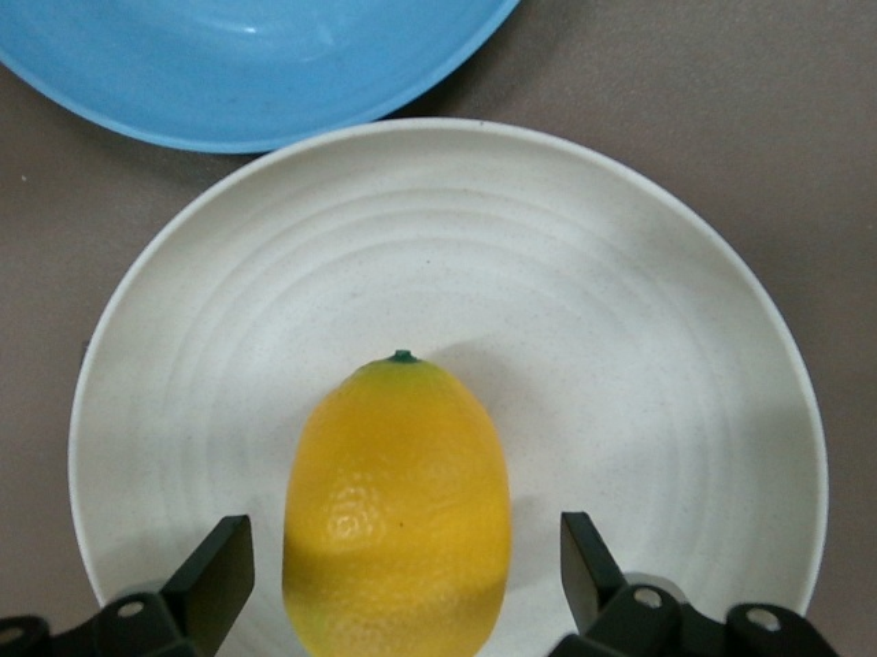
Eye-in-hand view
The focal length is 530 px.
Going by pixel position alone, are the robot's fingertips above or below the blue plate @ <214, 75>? Below.
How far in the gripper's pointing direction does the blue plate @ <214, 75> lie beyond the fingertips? 1.3cm.
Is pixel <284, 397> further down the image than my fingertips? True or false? False.
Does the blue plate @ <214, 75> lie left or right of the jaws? Left.
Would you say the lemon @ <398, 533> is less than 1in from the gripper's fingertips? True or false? False.
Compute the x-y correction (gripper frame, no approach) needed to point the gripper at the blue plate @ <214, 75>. Left by 5.8cm; up by 13.7cm.
